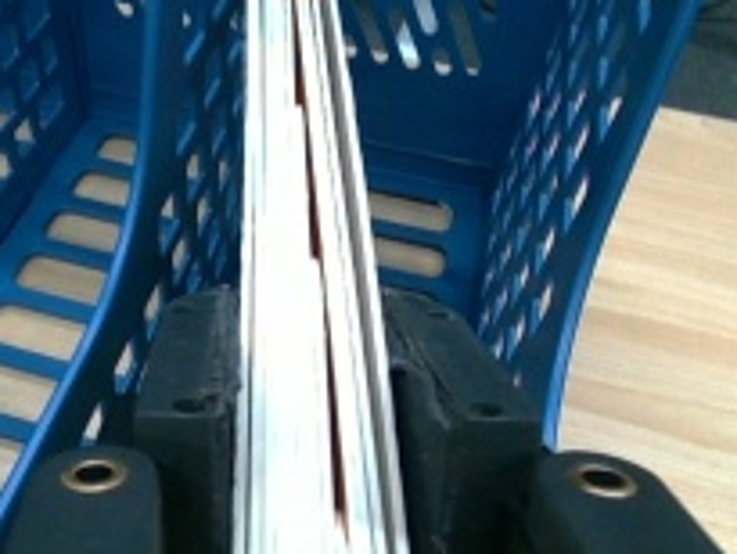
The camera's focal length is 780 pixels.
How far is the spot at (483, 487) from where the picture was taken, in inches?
Roughly 3.1 in.

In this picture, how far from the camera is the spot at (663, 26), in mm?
I'd estimate 134 mm.

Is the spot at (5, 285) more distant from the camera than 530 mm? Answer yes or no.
No

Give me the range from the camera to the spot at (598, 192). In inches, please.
Around 5.7 in.

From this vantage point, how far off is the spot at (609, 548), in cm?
The depth is 6.5 cm.

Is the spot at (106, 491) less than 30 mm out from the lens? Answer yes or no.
No

